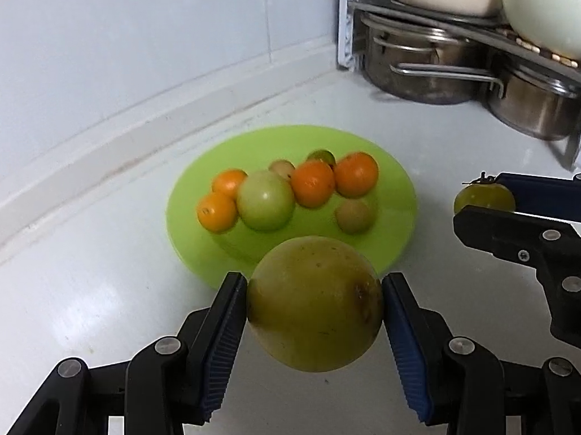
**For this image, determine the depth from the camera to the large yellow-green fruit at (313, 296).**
96 millimetres

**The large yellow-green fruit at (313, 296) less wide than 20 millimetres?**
No

